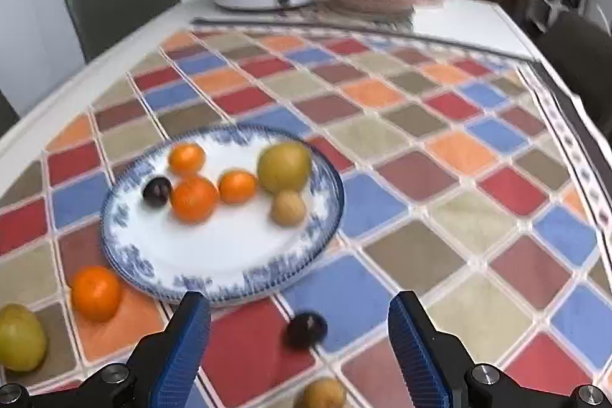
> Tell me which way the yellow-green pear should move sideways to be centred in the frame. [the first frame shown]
right
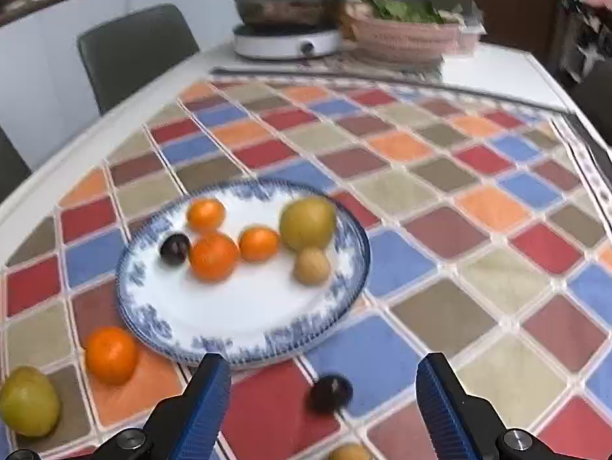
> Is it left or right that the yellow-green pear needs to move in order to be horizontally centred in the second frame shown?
right
